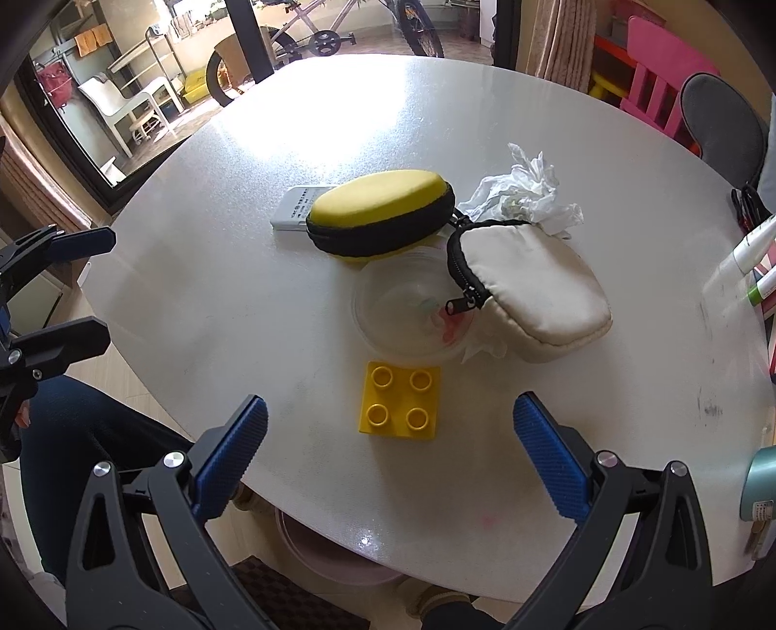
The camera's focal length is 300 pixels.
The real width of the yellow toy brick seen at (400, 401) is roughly 3.1 centimetres.
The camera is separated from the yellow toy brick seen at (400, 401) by 11.9 centimetres.
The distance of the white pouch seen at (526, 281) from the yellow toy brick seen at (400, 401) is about 7.4 centimetres.
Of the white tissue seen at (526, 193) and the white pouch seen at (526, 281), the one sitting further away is the white tissue.
